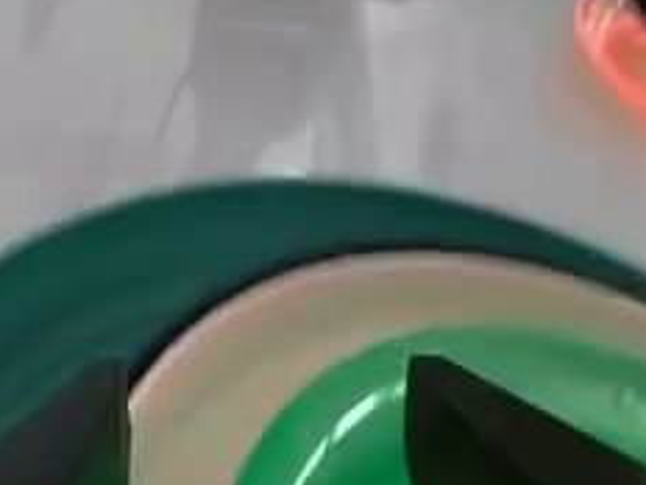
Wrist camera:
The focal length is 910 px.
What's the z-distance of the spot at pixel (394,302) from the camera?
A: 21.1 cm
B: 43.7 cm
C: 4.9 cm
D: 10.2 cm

A

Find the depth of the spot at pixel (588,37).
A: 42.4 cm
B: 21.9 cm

A

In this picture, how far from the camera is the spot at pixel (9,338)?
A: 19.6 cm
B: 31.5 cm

A

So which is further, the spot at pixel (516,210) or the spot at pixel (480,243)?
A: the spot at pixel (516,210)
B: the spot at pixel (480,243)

A

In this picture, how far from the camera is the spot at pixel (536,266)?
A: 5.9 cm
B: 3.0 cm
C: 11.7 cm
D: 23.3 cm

D

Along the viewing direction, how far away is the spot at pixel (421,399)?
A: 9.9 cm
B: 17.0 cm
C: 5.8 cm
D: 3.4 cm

A

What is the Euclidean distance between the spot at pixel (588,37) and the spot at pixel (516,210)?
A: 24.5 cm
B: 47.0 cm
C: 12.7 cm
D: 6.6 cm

C

